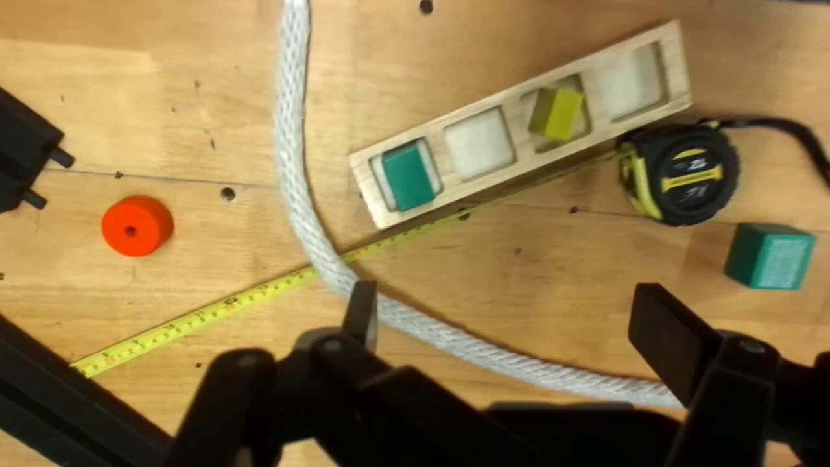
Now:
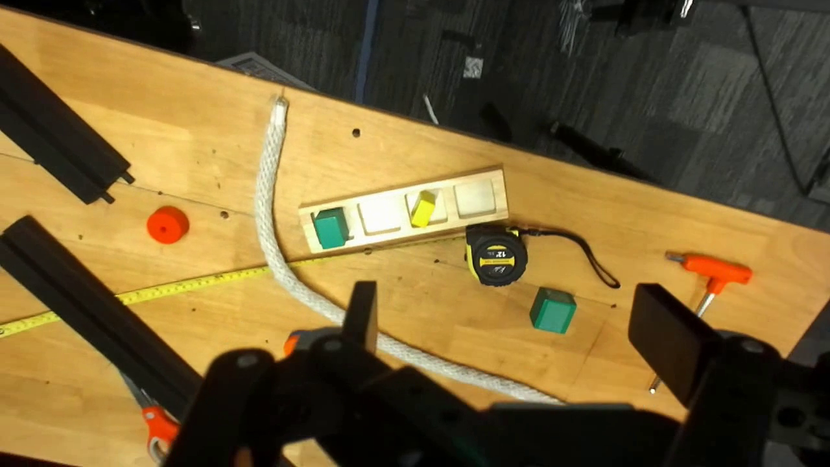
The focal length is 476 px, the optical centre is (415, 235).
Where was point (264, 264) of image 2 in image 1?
[303, 265]
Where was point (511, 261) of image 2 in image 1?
[716, 172]
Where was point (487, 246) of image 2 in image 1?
[673, 154]
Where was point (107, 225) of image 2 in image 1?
[41, 247]
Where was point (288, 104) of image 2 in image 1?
out of view
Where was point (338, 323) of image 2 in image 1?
[433, 341]
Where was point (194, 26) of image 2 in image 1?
hidden
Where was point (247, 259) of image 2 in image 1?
[273, 264]
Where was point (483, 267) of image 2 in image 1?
[669, 193]
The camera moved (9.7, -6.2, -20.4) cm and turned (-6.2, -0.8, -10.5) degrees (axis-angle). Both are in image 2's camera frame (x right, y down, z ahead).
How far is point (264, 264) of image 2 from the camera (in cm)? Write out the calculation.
In image 1: (303, 265)
Lens distortion: small
Without the rotation = (303, 265) rotated by (6.2, 0.8, 10.5) degrees = (311, 193)
Shift in y = 193 - 264 = -71 px
Pixels from centre = 193 - 235 = -42 px
Depth = (focal length * move down - pixels from centre * move ahead) / shift = (476 * (-6.2) - (-42) * (-20.4)) / (-71) = (-2951.2 - 856.8) / (-71) = -3808 / (-71) = 53.6 cm
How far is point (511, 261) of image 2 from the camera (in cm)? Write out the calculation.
In image 1: (716, 172)
Lens distortion: small
Without the rotation = (716, 172) rotated by (6.2, 0.8, 10.5) degrees = (741, 177)
Shift in x = 741 - 511 = 230 px
Pixels from centre = 741 - 415 = 326 px
Depth = (focal length * move right - pixels from centre * move ahead) / shift = (476 * 9.7 - 326 * (-20.4)) / 230 = (4617.2 - (-6650.4)) / 230 = 11267.6 / 230 = 49.0 cm
